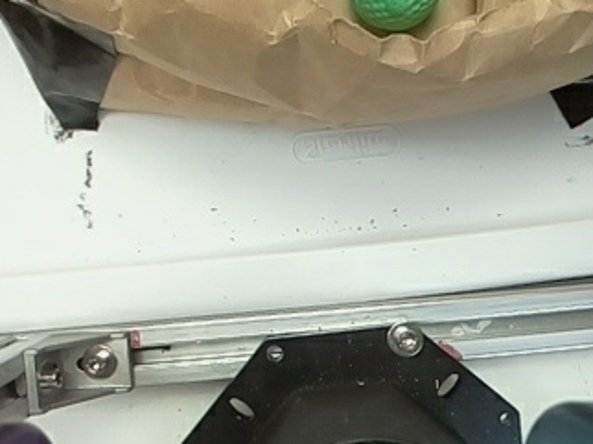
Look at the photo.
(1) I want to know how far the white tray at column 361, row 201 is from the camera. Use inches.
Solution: Approx. 11 in.
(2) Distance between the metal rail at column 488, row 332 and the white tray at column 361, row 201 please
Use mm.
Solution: Approx. 85 mm.
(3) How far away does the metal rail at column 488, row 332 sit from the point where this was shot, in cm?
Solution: Approx. 28 cm.
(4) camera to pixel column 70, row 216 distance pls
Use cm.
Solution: Approx. 29 cm.
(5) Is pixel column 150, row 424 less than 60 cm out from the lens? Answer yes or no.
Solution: Yes.
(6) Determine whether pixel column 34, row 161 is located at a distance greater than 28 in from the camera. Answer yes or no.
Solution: No.
